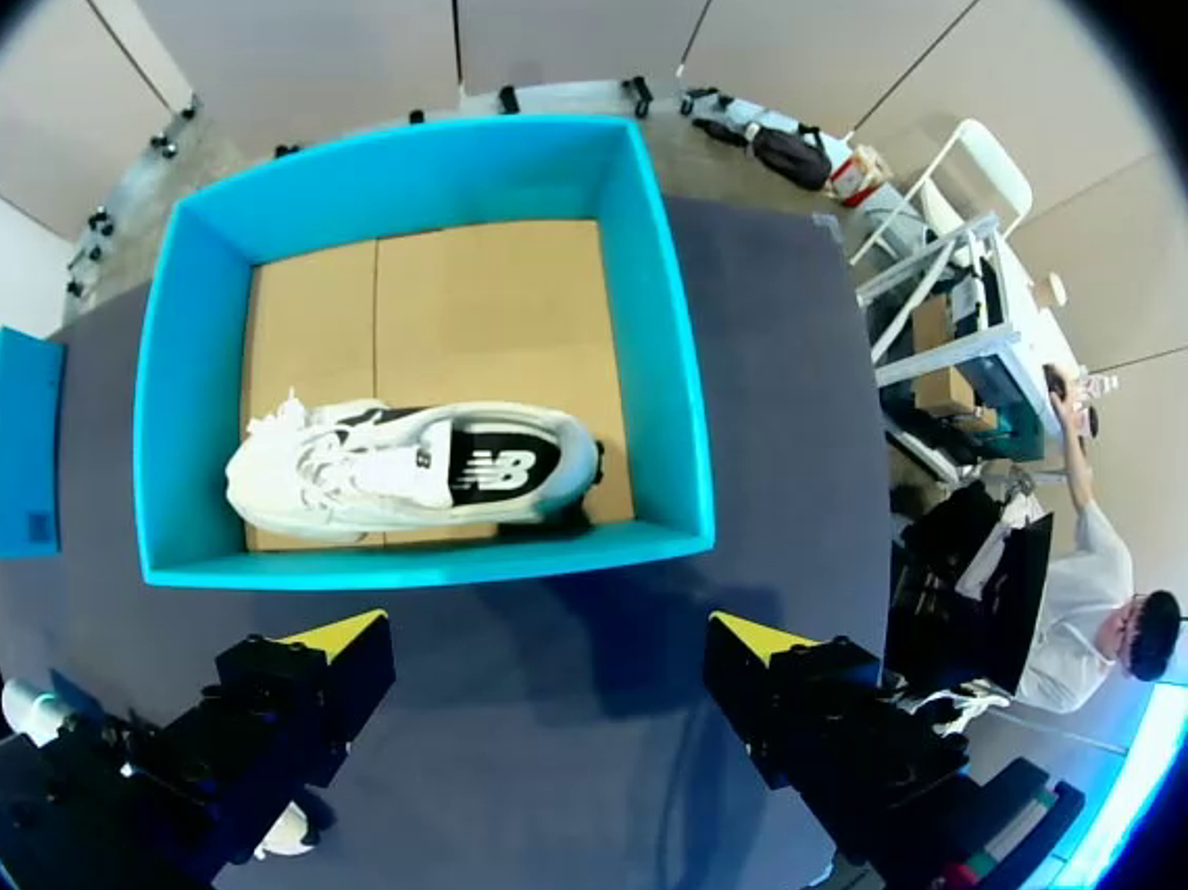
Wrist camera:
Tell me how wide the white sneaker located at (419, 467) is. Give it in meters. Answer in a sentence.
Side to side, the width of the white sneaker located at (419, 467) is about 0.075 meters.
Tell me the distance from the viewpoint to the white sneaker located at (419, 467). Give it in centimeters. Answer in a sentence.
Seen from the camera, the white sneaker located at (419, 467) lies at a depth of 25.2 centimeters.
